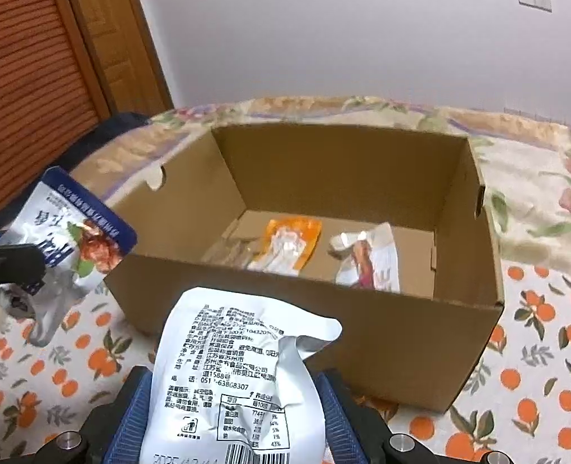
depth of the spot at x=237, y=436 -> approx. 0.091 meters
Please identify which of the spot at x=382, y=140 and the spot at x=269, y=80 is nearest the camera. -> the spot at x=382, y=140
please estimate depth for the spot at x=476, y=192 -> approx. 0.249 meters
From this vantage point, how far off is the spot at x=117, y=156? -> approx. 0.718 meters
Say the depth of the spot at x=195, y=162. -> approx. 0.394 meters
